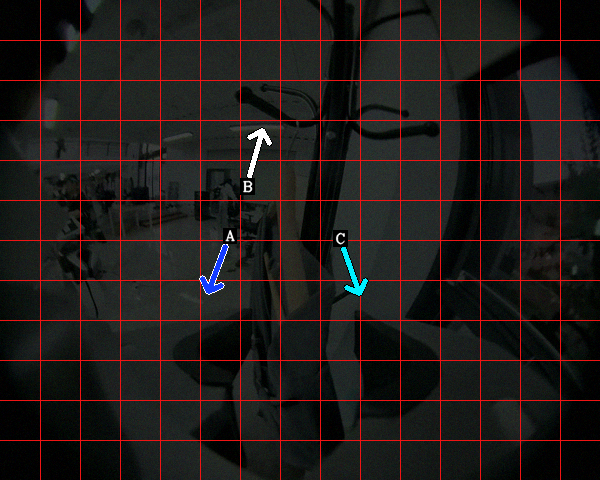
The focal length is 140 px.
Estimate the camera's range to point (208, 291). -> 156 centimetres
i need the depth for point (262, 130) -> 339 centimetres
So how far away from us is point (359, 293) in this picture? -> 45 centimetres
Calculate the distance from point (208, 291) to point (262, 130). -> 421 centimetres
